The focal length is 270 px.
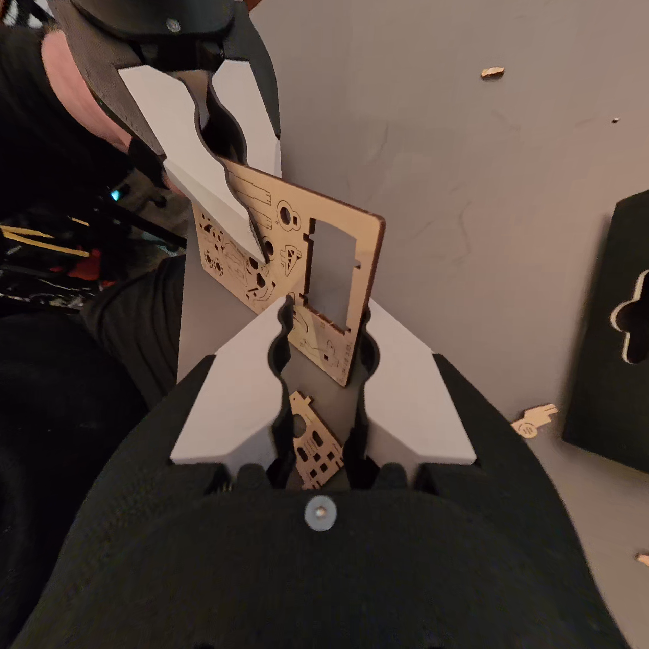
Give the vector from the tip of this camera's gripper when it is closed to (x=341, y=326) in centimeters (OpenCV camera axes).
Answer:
(0.9, 1.6, 0.7)

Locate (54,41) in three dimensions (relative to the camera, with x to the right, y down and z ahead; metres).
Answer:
(-0.150, -0.157, 0.151)

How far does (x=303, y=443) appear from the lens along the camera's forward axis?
0.505 ft

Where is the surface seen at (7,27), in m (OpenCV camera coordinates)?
(-0.187, -0.175, 0.161)

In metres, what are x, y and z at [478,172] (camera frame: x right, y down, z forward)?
(0.077, -0.076, 0.136)

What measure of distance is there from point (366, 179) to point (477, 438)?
0.514ft

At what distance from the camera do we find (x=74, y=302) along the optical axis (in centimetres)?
177.1

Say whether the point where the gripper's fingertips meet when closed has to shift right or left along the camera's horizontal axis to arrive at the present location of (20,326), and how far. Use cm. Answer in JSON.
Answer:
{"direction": "left", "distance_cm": 27.4}

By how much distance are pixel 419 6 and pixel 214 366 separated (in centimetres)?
24.9

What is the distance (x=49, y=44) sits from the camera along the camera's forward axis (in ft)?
0.502

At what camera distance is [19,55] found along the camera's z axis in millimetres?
158

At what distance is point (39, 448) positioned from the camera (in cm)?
17.6

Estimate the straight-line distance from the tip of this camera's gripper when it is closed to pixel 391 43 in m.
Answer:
0.175

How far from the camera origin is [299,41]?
225 millimetres

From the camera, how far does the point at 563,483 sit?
10.1 cm

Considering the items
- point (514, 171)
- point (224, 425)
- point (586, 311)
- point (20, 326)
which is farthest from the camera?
point (20, 326)

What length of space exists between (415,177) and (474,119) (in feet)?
0.126

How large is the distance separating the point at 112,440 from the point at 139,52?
24.7 centimetres

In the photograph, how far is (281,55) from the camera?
23.5 cm

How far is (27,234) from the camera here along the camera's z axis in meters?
1.079

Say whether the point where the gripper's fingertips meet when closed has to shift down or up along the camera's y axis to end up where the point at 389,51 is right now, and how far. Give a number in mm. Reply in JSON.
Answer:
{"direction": "up", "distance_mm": 163}

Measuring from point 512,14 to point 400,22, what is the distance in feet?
0.229

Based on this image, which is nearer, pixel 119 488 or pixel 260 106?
pixel 119 488

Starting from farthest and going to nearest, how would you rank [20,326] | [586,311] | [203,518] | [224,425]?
[20,326], [586,311], [224,425], [203,518]

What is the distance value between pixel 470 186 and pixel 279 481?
0.624ft

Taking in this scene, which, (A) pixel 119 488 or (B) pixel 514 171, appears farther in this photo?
(B) pixel 514 171

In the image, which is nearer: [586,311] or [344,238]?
[586,311]
